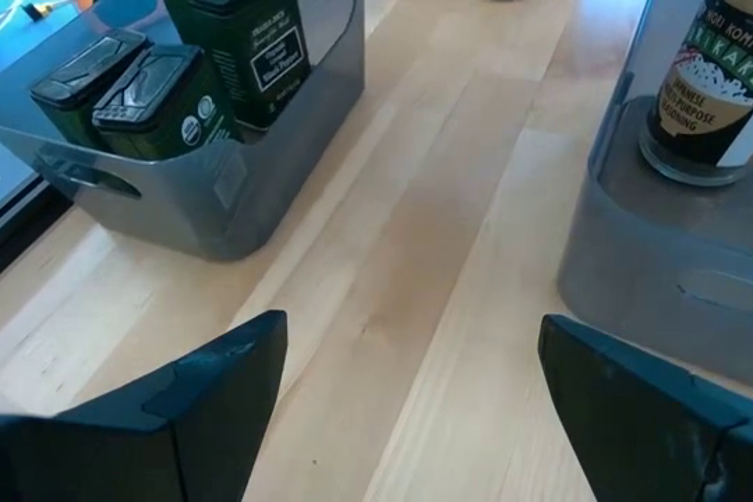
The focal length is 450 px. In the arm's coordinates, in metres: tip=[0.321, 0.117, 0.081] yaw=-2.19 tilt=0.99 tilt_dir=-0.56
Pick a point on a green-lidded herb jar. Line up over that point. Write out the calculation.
Green-lidded herb jar: at (246, 29)
Where the gripper would land: (422, 438)
Offset right in the image: about -0.083 m
Offset up in the image: about 0.201 m
Image right, in the arm's axes = (cos(yaw), sin(yaw)) = (cos(-2.19), sin(-2.19)) = (-0.580, -0.814)
Image up, in the arm's axes = (-sin(yaw), cos(yaw)) = (0.814, -0.580)
Move = offset right * image right + offset up * image up = -0.083 * (-0.580, -0.814) + 0.201 * (0.814, -0.580) = (0.212, -0.049) m
New position = tip + move = (0.321, 0.117) + (0.212, -0.049) = (0.533, 0.068) m
Distance to move = sqrt(0.212^2 + (-0.049)^2) = 0.218 m
Lined up to begin with (within 0.02 m)? 0.218 >= 0.02, so no
